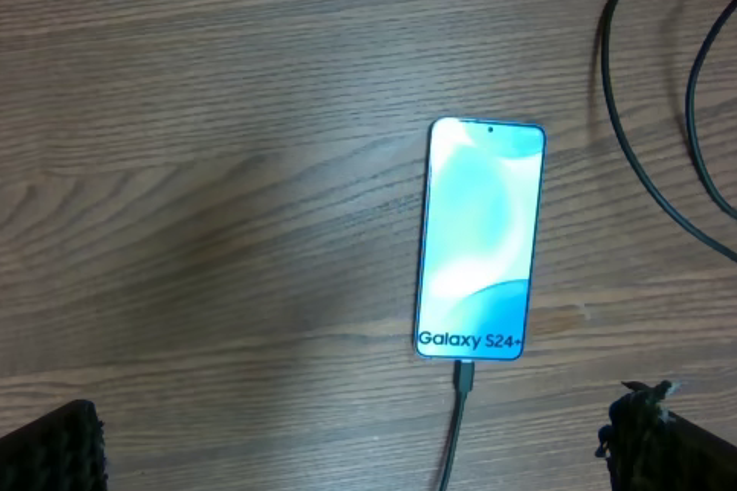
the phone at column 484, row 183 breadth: 7.4 cm
